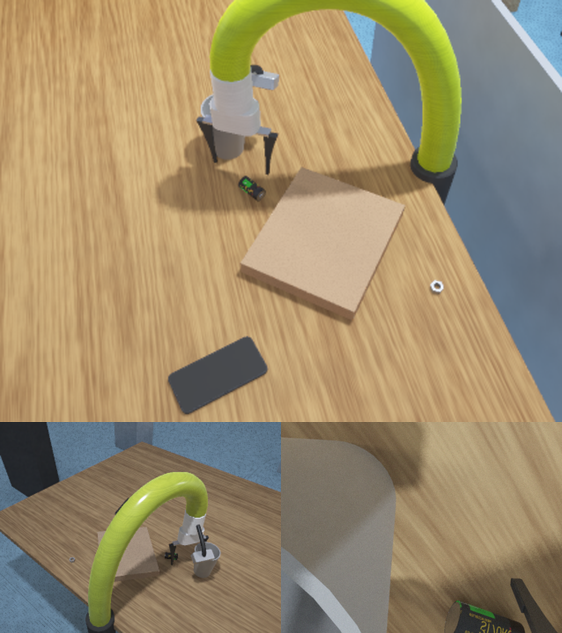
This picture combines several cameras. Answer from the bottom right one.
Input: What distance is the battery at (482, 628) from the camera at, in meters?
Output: About 0.160 m
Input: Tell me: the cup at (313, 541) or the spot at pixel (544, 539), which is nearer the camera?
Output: The cup at (313, 541)
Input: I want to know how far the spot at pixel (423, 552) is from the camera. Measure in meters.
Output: About 0.165 m
